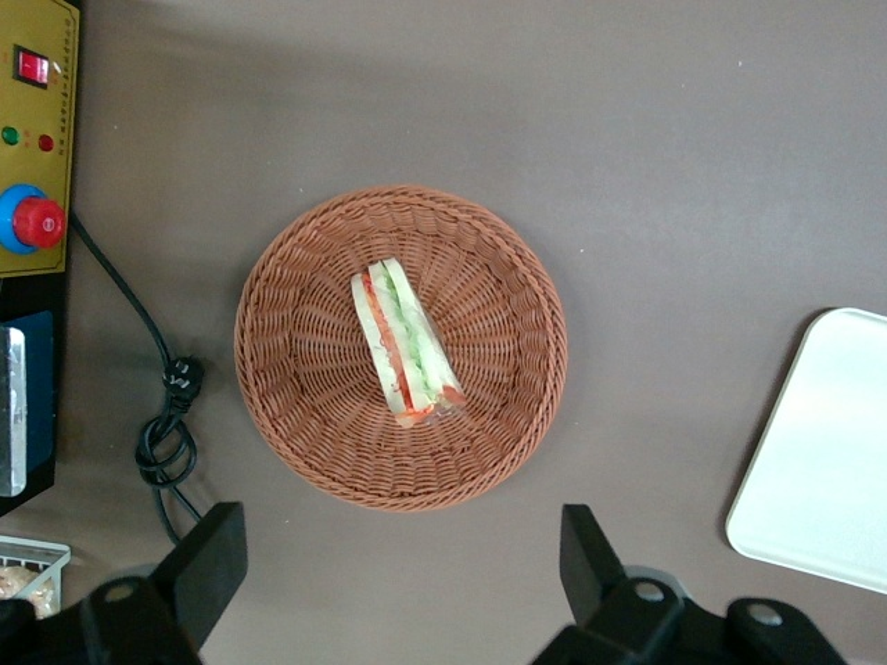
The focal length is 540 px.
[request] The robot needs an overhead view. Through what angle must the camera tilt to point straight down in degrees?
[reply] 10
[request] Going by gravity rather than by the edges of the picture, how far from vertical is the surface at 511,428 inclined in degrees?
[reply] 43
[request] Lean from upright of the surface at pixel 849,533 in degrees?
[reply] 89
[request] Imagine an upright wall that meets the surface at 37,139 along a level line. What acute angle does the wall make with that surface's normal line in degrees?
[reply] 87
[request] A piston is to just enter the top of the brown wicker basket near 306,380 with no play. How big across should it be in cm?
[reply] 27.3
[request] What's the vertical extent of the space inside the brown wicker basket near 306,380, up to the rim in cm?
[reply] 4.8
